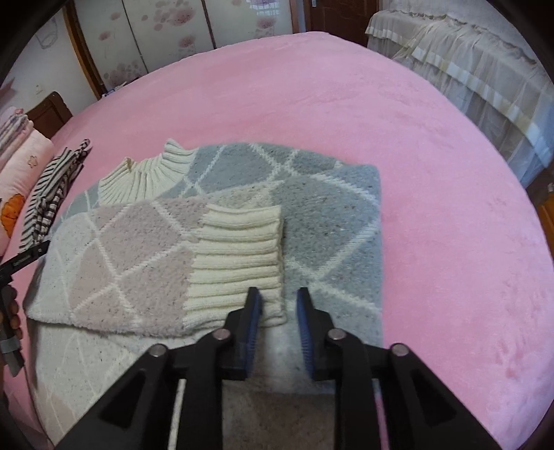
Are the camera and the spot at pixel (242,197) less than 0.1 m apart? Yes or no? no
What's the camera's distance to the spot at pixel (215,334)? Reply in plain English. The spot at pixel (215,334) lies at roughly 0.077 m from the camera.
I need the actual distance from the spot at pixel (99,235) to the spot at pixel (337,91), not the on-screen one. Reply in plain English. Going straight from the spot at pixel (99,235) to the spot at pixel (337,91) covers 0.383 m.
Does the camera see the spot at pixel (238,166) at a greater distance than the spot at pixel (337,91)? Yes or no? no
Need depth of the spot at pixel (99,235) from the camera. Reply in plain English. By my estimate, the spot at pixel (99,235) is 0.160 m from the camera.
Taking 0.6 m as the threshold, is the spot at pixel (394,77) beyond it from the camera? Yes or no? no
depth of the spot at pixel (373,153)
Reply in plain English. The spot at pixel (373,153) appears at a camera distance of 0.192 m.
